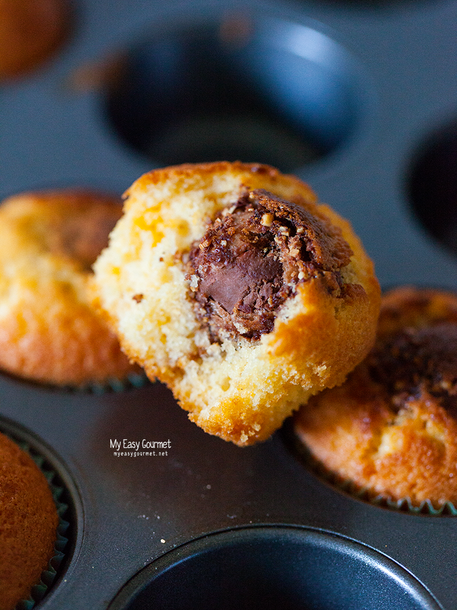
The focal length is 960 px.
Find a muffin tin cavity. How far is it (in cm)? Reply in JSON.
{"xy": [237, 93], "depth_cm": 31.9}
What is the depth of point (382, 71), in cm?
29.1
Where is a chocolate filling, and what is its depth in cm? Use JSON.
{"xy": [261, 262], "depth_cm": 17.6}
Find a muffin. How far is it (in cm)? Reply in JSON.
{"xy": [236, 293], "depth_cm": 17.7}
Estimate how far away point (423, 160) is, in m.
0.270
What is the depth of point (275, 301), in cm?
17.5
